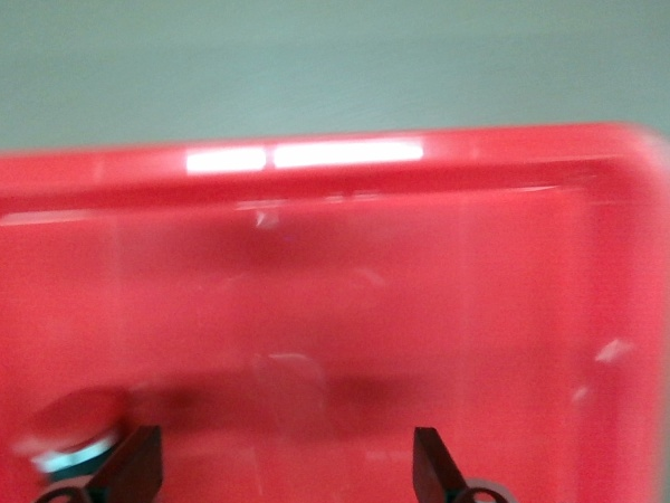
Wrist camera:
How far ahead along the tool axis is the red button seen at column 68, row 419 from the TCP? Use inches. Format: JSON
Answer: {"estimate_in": 1.2}
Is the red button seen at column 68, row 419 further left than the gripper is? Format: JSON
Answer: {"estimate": true}
